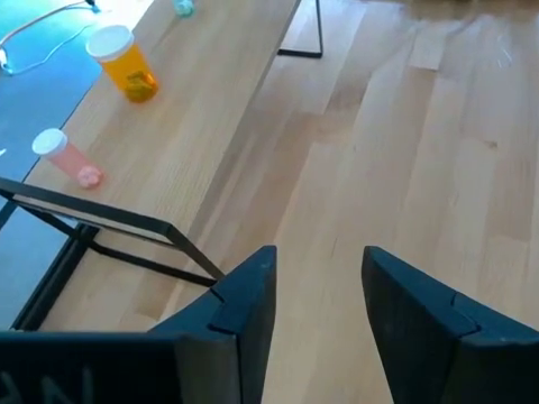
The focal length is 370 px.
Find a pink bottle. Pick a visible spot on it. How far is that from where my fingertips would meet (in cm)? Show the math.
Where the fingertips would meet: pixel (318, 269), depth ≈ 11.0 cm
Pink bottle: pixel (53, 147), depth ≈ 29.8 cm
Ahead = object depth - fingertip depth = 29.8 - 11.0 = 18.8 cm
Right of the fingertips ≈ -20.1 cm
Down from the fingertips ≈ -6.7 cm
Total distance = √(ahead² + right² + down²) = √(18.8² + (-20.1)² + (-6.7)²) = 28.3 cm
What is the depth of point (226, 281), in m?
0.080
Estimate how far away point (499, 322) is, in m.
0.063
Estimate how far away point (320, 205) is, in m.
0.466
